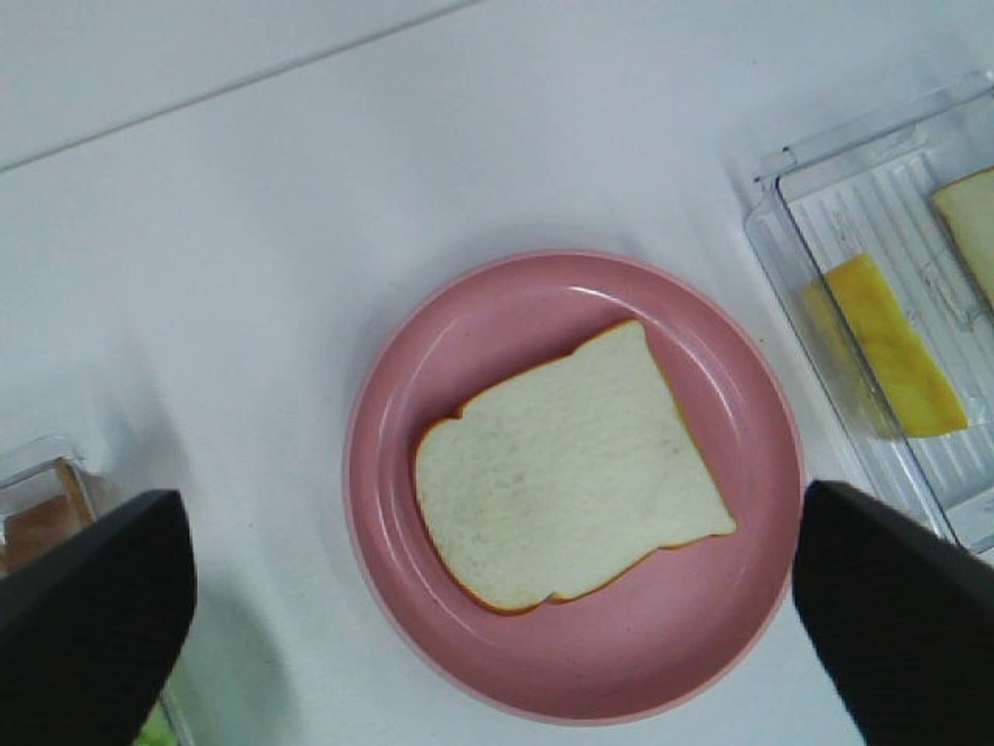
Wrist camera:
Q: Estimate the offset from the camera to the bread slice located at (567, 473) in centimeters, expressed along x right, y forward, z up.
A: 3.3, 34.6, -6.1
